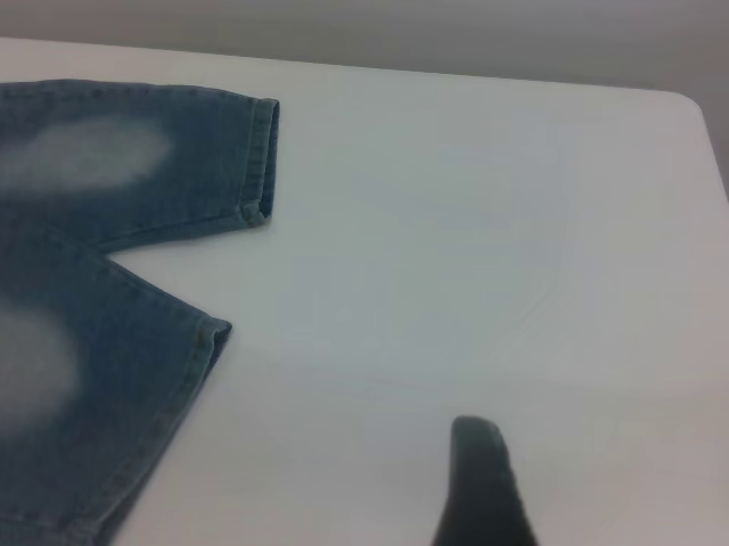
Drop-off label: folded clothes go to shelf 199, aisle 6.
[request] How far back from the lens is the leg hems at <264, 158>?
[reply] By my estimate, the leg hems at <264, 158> are 66.0 centimeters from the camera.
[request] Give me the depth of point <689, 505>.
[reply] The depth at point <689, 505> is 45.5 centimeters.
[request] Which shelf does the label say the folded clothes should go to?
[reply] Shelf 199
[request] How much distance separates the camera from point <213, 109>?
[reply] The camera sees point <213, 109> at a depth of 70.4 centimeters.
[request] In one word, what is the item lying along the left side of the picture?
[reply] Jeans
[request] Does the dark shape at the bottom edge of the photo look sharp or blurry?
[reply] It looks blurry and out of focus.
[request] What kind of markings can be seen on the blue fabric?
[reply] Pale, faded patches
